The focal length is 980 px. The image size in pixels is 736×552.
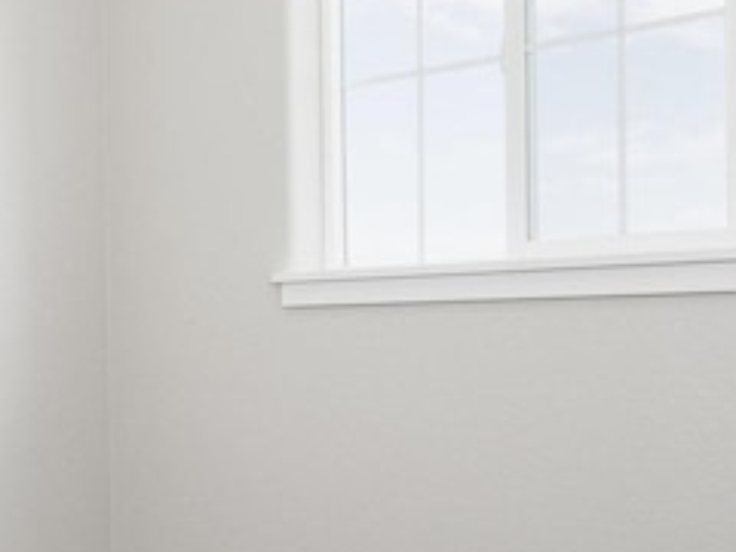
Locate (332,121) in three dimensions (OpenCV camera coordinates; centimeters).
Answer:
(-9, -35, 233)

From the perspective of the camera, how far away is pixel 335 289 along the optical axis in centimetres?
211

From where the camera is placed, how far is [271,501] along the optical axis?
7.17 ft

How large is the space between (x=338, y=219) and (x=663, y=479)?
3.14 feet

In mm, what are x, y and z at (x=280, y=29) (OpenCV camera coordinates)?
(-198, -538, 2256)

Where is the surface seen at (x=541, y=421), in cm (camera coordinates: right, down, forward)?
(33, 28, 186)

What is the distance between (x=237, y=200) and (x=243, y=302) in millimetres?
234

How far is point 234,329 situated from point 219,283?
0.12m

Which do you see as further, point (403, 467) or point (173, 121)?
point (173, 121)

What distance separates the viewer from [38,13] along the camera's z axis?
7.78 ft

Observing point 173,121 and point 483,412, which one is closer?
point 483,412

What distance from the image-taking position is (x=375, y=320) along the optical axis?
2069 mm

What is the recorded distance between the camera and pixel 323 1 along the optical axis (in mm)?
2334

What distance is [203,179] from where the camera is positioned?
2342mm

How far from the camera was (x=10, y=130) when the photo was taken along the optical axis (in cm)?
226

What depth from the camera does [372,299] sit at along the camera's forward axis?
2063 mm

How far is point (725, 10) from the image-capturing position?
73.2 inches

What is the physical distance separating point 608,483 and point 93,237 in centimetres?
140

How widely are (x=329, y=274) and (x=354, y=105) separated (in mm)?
444

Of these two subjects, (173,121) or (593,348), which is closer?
(593,348)

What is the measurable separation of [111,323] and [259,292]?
0.48 meters
